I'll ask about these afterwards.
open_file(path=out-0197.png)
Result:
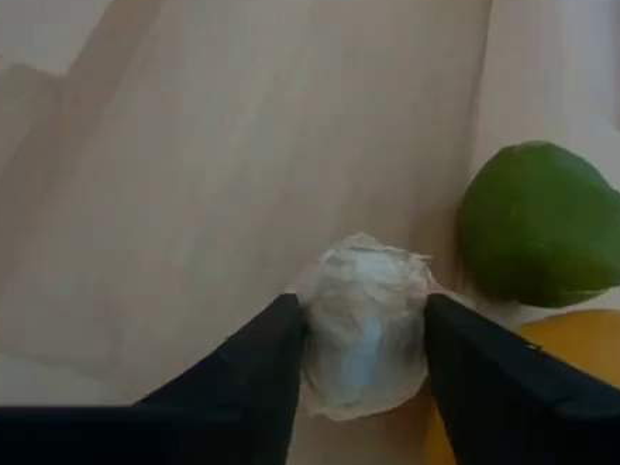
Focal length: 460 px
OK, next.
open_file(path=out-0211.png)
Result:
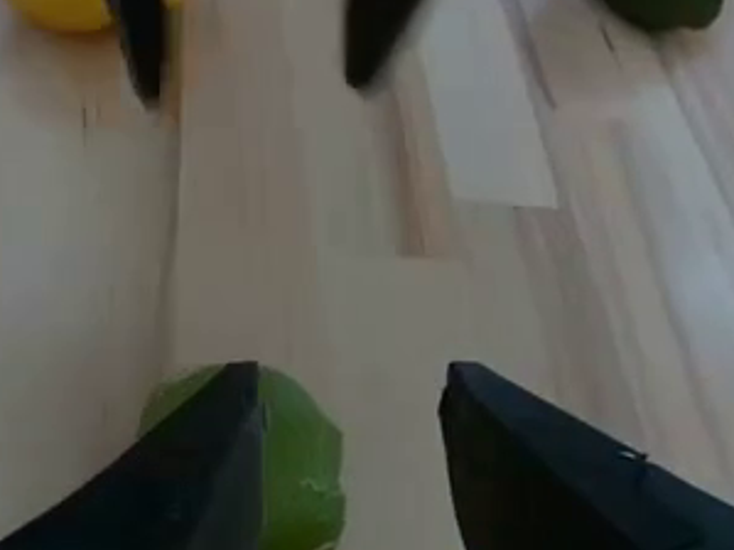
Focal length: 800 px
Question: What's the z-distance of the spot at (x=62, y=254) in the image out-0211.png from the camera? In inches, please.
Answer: The image puts the spot at (x=62, y=254) in the image out-0211.png at a depth of 8.6 inches.

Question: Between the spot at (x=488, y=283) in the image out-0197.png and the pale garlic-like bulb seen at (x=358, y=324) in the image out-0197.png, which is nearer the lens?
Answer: Measured from the camera, the closer of the pale garlic-like bulb seen at (x=358, y=324) in the image out-0197.png and the spot at (x=488, y=283) in the image out-0197.png is the pale garlic-like bulb seen at (x=358, y=324) in the image out-0197.png.

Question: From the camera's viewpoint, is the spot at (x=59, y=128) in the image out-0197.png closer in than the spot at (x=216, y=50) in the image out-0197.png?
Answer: yes

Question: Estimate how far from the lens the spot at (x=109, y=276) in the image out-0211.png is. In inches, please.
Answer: The z-distance from the camera to the spot at (x=109, y=276) in the image out-0211.png is 8.7 inches.

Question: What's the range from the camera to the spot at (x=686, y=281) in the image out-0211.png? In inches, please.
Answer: The spot at (x=686, y=281) in the image out-0211.png is at a depth of 11.1 inches.

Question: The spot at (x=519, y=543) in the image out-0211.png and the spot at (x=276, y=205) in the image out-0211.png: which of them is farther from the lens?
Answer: Comparing the spot at (x=519, y=543) in the image out-0211.png with the spot at (x=276, y=205) in the image out-0211.png, the object at greater depth is the spot at (x=276, y=205) in the image out-0211.png.

